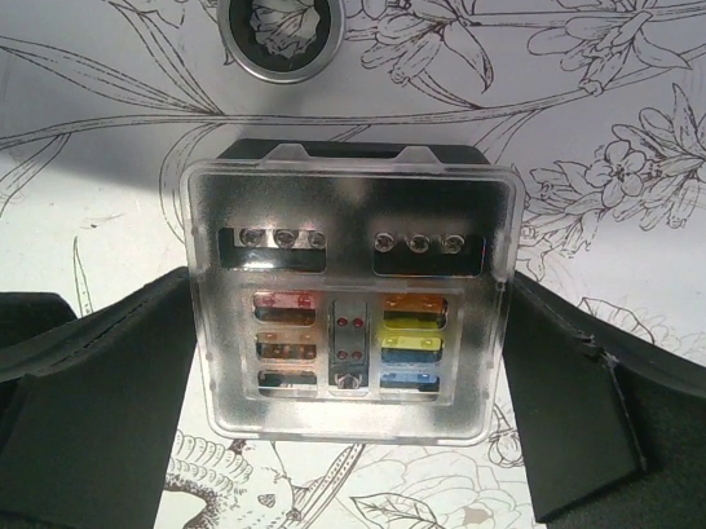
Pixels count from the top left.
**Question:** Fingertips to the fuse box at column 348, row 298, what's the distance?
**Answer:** Something like 1.4cm.

